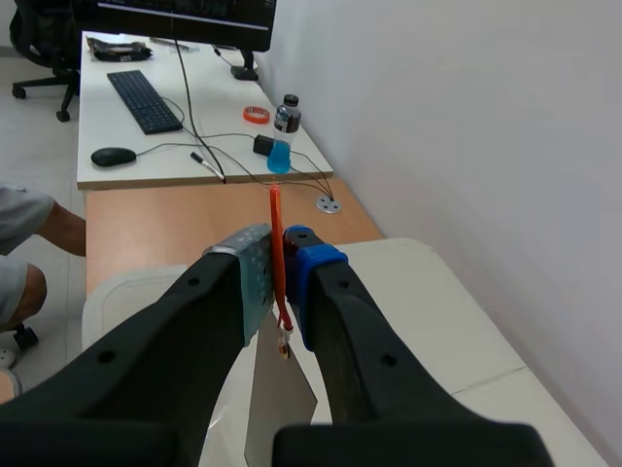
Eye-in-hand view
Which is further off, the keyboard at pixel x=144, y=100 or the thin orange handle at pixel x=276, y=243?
The keyboard is further.
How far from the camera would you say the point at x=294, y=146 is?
It's 123.5 cm away.
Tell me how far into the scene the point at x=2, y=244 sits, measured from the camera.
It's roughly 109.0 cm from the lens.
